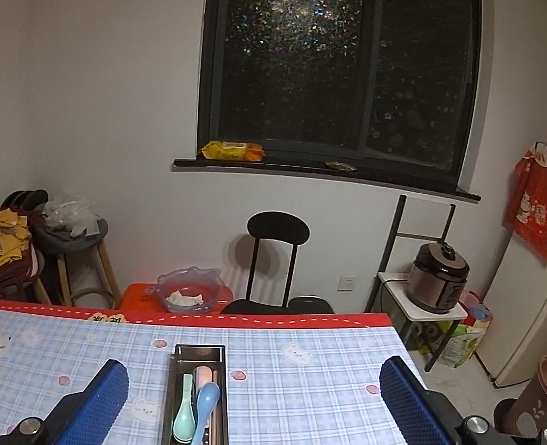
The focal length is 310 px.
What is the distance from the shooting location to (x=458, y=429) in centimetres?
6.1

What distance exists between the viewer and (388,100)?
55.00 inches

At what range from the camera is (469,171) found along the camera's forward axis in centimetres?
149.5

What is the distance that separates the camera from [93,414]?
72mm

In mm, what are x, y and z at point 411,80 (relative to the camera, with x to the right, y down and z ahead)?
(696, -737, 1360)

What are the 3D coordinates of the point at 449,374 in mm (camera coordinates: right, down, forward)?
(1069, 843, 1478)

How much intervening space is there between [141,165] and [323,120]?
83.0 centimetres

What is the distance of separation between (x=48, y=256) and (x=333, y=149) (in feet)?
4.38

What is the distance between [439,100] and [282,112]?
0.87 metres

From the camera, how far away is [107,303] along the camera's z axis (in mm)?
1451

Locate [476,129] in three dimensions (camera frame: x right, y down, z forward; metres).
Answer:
(1.119, -0.554, 1.416)

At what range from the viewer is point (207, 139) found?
130.1 centimetres

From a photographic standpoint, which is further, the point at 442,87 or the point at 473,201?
the point at 473,201

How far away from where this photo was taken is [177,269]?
4.712 ft

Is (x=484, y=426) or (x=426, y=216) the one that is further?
(x=426, y=216)

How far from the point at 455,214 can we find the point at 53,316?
1831 mm

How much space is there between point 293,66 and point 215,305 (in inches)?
43.36

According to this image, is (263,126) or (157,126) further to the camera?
(263,126)

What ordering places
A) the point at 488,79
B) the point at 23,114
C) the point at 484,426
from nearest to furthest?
the point at 484,426, the point at 23,114, the point at 488,79

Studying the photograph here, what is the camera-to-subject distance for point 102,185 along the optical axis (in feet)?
4.02

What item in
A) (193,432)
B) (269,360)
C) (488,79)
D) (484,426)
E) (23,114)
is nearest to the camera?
(484,426)

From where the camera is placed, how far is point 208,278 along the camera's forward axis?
1.42 m

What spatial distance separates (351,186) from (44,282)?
138.9cm
